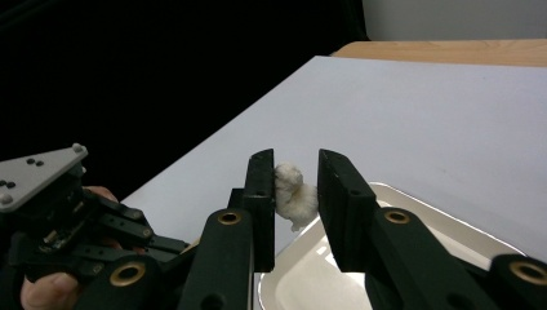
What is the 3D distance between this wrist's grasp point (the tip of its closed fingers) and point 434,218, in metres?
0.161

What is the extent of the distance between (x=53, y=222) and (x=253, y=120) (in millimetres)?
347

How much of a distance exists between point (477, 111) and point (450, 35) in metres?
0.973

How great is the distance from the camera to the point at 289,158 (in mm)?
377

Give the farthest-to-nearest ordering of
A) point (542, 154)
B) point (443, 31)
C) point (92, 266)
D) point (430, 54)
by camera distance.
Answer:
point (443, 31) > point (430, 54) > point (542, 154) > point (92, 266)

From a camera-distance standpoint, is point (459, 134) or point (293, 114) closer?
point (459, 134)

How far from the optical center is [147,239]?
22.0cm

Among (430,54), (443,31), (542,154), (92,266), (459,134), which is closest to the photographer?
(92,266)

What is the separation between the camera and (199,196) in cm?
40.2

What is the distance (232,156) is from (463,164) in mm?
304

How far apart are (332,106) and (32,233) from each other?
14.46 inches

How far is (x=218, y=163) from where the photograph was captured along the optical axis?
0.450m

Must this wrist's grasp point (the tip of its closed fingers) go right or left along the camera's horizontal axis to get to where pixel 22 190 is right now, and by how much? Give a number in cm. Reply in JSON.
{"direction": "left", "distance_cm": 16.6}

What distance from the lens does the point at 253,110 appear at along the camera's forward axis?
1.757ft

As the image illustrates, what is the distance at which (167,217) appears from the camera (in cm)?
39.9

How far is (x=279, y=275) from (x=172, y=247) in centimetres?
9.5

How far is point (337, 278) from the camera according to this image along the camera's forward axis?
22.6 centimetres

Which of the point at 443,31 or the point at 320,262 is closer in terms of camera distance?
the point at 320,262

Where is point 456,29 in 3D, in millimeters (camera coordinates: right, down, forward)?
(672, -461, 1021)

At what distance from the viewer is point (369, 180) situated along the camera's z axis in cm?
28.8

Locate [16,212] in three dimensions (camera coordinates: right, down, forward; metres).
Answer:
(-0.162, 0.037, 0.176)

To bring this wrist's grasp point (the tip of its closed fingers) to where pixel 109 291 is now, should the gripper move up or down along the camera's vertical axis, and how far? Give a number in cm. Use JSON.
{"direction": "down", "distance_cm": 1.9}

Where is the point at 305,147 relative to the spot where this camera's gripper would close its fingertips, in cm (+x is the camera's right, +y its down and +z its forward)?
(3.4, -1.6, 26.5)

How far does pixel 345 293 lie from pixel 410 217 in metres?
0.175

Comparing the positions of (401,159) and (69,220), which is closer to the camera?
(69,220)

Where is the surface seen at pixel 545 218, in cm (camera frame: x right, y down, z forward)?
(18.9, 4.5, 19.4)

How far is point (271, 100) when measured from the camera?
537 millimetres
